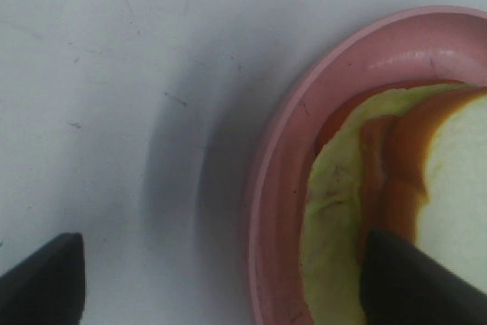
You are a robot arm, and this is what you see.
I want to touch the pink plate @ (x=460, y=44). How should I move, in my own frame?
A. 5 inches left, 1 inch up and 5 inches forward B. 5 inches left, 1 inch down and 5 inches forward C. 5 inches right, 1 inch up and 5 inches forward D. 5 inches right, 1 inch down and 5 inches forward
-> C
